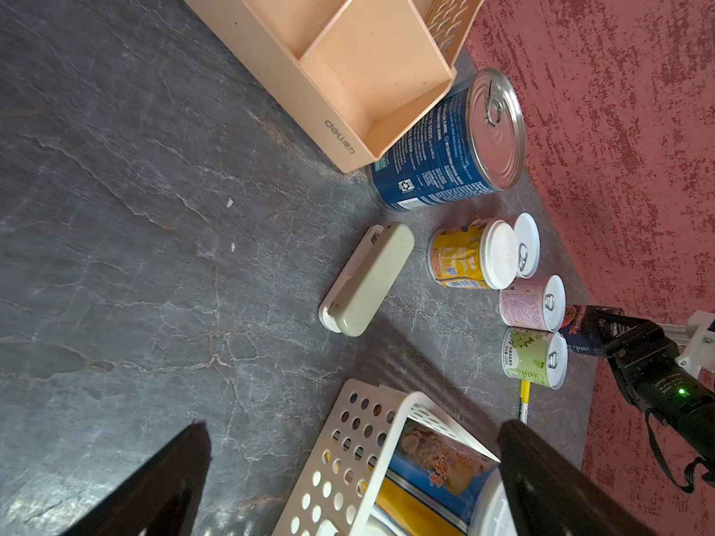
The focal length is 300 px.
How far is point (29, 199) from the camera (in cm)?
15.3
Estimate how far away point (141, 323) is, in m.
0.18
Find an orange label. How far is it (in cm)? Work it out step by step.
Position in the image: (456, 265)
Endpoints: (456, 228), (461, 287)
Apparent span = sqrt((461 - 456)^2 + (287 - 228)^2) = 59 px
True span: about 6.2 cm
Depth = focal length * true span / apparent span = 300 * 6.2 / 59 = 31.5 cm
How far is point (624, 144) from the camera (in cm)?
44.9
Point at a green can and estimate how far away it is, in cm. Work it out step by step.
Position in the image: (534, 350)
Endpoints: (502, 353), (567, 362)
Apparent span = sqrt((567 - 502)^2 + (362 - 353)^2) = 66 px
True span: about 9.2 cm
Depth = focal length * true span / apparent span = 300 * 9.2 / 66 = 41.8 cm
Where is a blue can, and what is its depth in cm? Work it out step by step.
Position in the image: (456, 157)
Endpoints: (425, 115), (485, 193)
Apparent span = sqrt((485 - 425)^2 + (193 - 115)^2) = 98 px
True span: about 7.4 cm
Depth = focal length * true span / apparent span = 300 * 7.4 / 98 = 22.7 cm
